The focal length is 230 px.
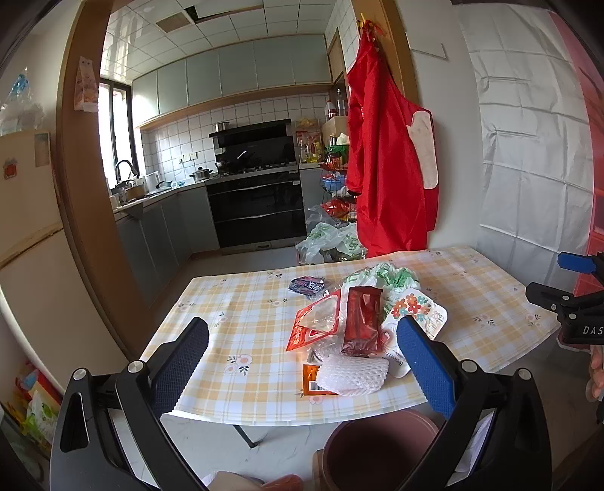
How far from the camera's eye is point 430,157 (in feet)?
2.20

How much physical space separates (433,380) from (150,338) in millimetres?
1594

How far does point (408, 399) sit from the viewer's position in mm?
333

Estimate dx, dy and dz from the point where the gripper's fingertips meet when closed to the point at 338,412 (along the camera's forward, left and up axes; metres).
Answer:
(0.210, -0.068, -0.254)

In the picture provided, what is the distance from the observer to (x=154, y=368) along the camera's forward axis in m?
0.07

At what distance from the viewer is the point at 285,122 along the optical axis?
2239 mm

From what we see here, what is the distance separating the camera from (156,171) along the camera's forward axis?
2428mm

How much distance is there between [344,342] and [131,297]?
126.3 cm

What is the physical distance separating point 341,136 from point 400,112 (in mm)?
793

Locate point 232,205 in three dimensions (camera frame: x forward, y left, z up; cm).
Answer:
(215.3, 65.5, 43.9)

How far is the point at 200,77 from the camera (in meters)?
1.77

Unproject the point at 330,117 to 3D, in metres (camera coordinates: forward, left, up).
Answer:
(1.852, -0.268, 1.210)

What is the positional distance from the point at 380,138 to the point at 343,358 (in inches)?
27.29

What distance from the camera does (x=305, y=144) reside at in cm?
223.9

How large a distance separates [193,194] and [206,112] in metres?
1.10

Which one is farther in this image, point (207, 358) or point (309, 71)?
point (309, 71)

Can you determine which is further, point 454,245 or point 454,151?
point 454,245

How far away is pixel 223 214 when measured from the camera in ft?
7.16

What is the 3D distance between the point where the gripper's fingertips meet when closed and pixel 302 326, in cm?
41.5

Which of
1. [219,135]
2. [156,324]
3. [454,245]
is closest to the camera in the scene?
[454,245]

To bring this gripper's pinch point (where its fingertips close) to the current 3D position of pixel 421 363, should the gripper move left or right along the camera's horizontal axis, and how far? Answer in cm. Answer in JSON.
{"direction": "right", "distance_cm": 5.6}

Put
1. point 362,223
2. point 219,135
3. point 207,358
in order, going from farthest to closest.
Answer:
point 219,135 > point 362,223 > point 207,358

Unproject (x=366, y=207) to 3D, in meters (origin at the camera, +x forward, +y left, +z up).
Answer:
(0.802, -0.238, 0.156)

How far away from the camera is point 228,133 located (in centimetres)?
222.0

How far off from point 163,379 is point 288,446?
2.843 feet

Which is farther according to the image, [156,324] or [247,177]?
[247,177]

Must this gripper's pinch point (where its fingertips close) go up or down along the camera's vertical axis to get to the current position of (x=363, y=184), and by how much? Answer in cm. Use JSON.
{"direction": "up", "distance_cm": 27.4}
